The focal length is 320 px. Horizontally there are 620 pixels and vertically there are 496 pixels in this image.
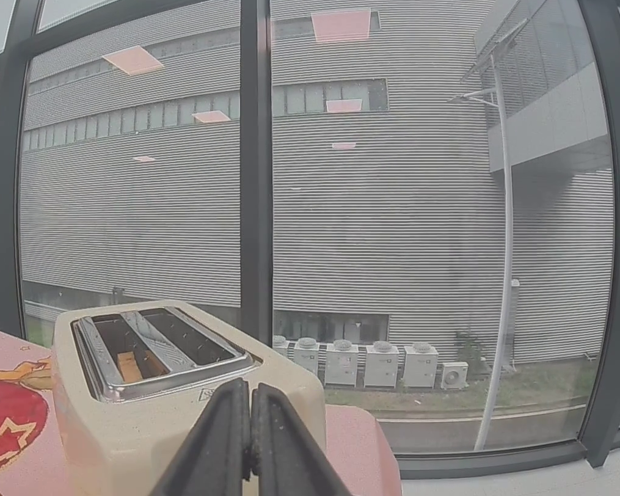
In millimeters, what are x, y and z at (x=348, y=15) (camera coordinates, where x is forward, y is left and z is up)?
(1018, -174, 859)

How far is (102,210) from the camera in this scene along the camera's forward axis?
48.43 inches

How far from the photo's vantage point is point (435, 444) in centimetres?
111.8

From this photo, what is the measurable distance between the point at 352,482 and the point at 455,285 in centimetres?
92.4

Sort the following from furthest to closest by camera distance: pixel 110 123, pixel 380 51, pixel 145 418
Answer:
pixel 110 123
pixel 380 51
pixel 145 418

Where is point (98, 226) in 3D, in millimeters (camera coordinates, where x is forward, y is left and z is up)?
(1240, 959, 88)

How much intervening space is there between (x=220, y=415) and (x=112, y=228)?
4.732ft

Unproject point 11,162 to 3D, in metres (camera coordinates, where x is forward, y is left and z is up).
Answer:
(1.232, 1.625, 0.453)

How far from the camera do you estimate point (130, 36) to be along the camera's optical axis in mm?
1131

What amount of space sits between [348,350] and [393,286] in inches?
10.81

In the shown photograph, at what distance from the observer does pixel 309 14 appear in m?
1.034

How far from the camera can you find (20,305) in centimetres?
133.8

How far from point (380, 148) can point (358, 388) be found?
2.783ft

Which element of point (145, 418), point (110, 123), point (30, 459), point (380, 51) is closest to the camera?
point (145, 418)

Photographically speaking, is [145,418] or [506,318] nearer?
[145,418]

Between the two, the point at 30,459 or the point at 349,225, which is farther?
the point at 349,225

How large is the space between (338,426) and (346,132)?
37.04 inches

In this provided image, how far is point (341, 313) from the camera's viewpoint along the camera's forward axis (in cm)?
111.4

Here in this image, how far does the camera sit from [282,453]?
6.5cm

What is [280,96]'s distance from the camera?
42.25 inches

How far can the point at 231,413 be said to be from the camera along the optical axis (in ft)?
0.251

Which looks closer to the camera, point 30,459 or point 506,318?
point 30,459

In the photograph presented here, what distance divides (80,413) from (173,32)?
4.947 ft
